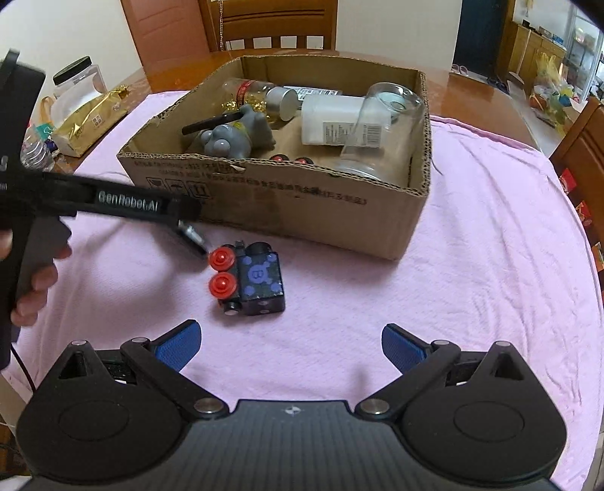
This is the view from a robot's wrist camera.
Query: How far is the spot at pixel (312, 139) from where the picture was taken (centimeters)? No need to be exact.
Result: 24
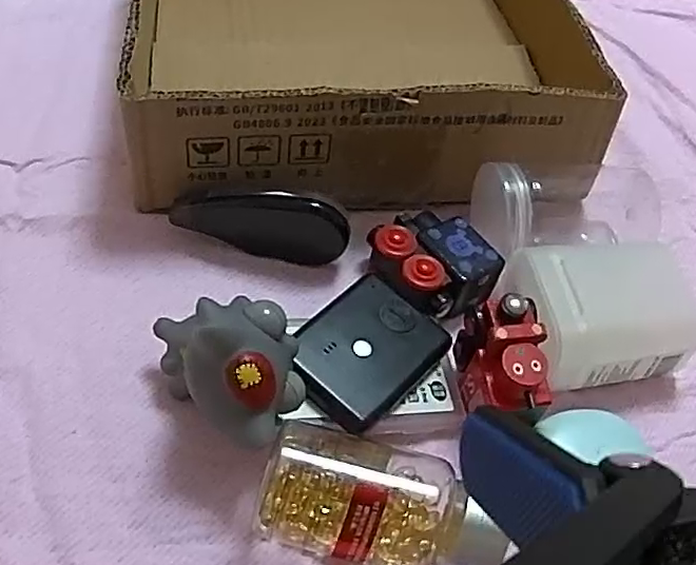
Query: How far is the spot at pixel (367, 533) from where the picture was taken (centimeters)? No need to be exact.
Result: 26
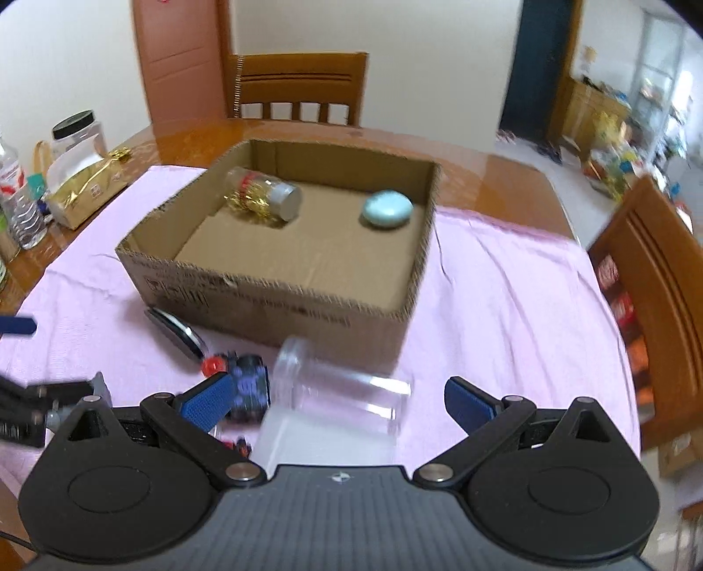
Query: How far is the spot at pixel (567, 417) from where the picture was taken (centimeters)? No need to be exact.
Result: 7
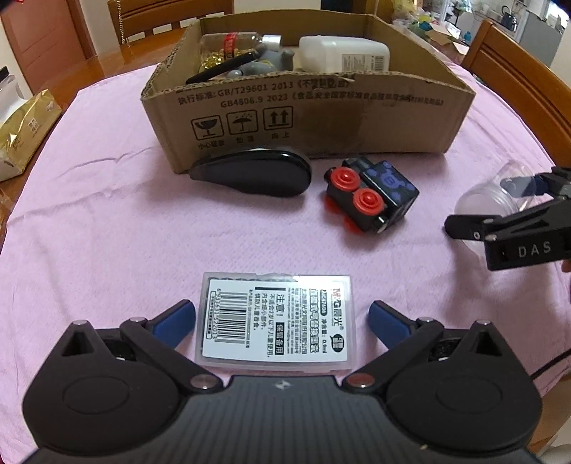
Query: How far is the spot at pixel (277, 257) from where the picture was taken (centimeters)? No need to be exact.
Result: 16
